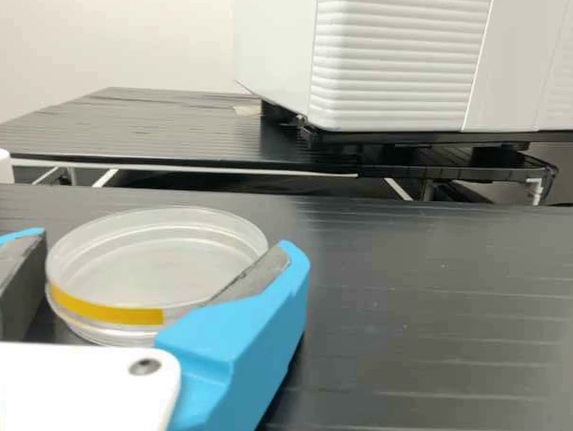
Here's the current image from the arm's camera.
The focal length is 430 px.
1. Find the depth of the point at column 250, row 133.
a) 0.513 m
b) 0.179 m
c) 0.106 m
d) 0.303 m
a) 0.513 m
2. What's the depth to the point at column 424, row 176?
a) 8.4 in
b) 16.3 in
b) 16.3 in
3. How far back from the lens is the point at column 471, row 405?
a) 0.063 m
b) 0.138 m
b) 0.138 m
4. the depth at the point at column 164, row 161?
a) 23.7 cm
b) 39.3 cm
b) 39.3 cm
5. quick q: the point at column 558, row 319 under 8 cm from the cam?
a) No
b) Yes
a) No
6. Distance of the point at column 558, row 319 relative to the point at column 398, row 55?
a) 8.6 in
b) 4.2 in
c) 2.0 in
a) 8.6 in
